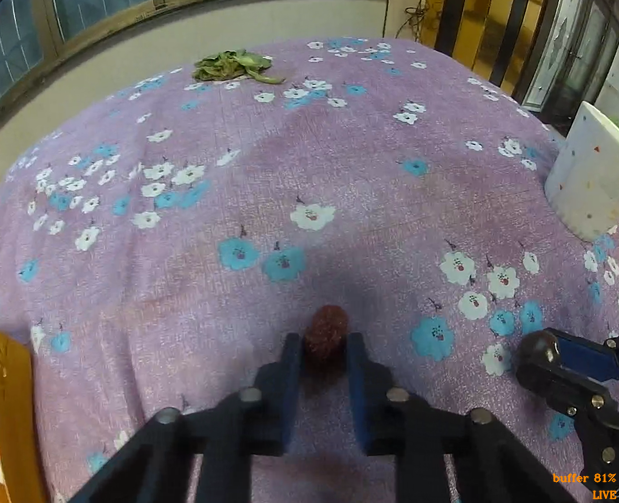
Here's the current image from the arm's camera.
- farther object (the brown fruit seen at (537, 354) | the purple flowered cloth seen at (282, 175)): the purple flowered cloth
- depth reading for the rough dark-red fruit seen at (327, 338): 11.6 cm
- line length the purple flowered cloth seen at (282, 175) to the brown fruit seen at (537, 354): 19.0 cm
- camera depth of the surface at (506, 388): 10.8 cm
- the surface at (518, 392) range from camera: 10.5 cm
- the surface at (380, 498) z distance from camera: 8.4 cm
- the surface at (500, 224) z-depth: 16.8 cm
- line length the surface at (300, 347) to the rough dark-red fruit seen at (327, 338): 1.3 cm
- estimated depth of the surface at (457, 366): 11.8 cm
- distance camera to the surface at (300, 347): 11.1 cm
